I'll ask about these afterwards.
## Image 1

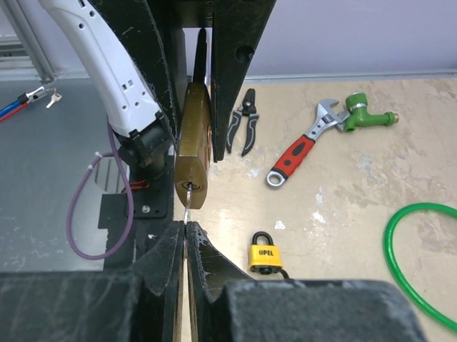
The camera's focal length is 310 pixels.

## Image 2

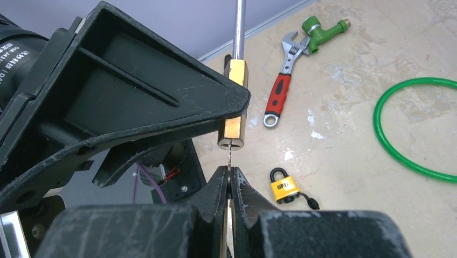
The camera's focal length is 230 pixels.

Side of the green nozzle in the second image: right.
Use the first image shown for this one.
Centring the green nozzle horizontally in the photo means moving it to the left.
